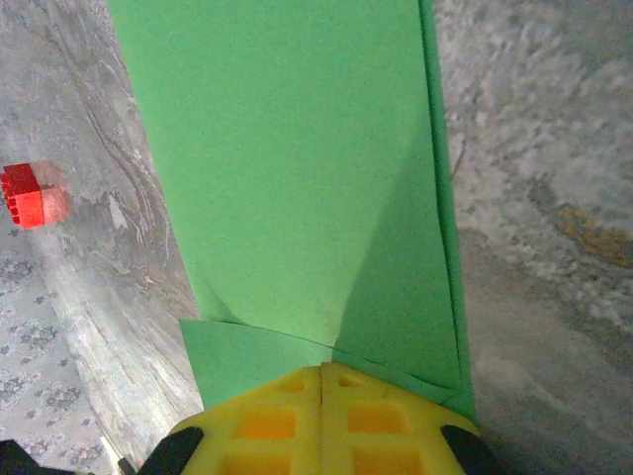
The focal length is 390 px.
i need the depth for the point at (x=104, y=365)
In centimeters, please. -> 38.1 cm or so.
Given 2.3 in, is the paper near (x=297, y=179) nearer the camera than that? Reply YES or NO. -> NO
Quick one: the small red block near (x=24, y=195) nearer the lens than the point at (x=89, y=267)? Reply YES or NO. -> NO
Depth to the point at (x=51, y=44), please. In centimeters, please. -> Roughly 18.4 cm.
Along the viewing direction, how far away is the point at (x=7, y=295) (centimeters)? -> Its depth is about 59.1 cm.
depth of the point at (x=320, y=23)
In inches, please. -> 2.5 in or so.
